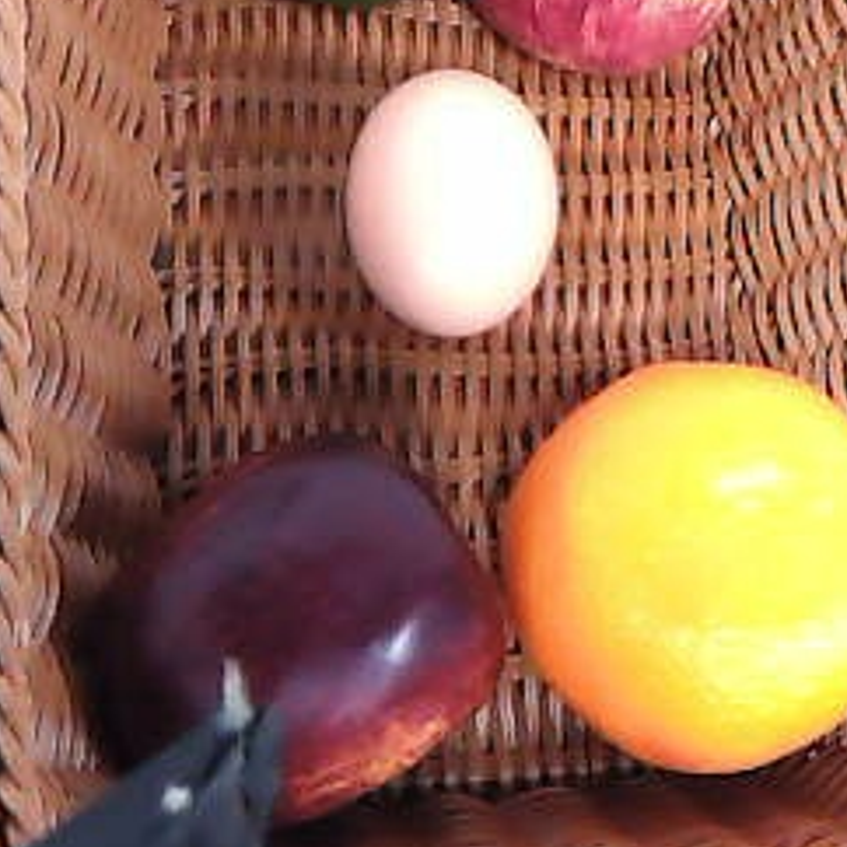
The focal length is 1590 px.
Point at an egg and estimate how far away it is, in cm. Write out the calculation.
Position in the image: (449, 176)
Edges: (451, 71), (451, 337)
Apparent size = 337 − 71 = 266 px
Actual size ≈ 5.6 cm
Distance from the camera = focal length × actual size / apparent size = 1590 × 5.6 / 266 = 33.5 cm
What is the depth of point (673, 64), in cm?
38.8
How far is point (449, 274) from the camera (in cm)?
31.2
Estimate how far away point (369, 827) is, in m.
0.289
